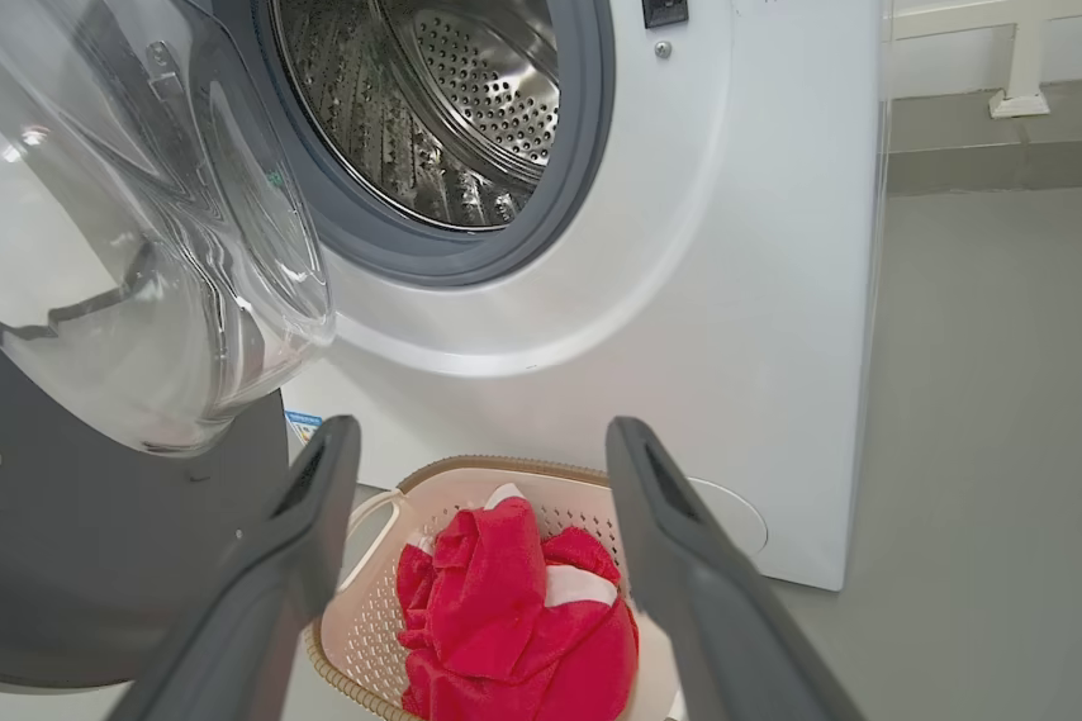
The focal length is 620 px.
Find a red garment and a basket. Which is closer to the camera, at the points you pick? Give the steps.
Red garment: at (522, 630), depth ≈ 44.9 cm
Basket: at (354, 649), depth ≈ 49.6 cm
Comparison: 44.9 < 49.6
Closer: red garment
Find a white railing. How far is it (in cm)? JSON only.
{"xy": [1040, 0], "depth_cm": 87.1}
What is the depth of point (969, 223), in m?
0.879
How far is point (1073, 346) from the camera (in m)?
0.645
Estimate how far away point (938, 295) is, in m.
0.775
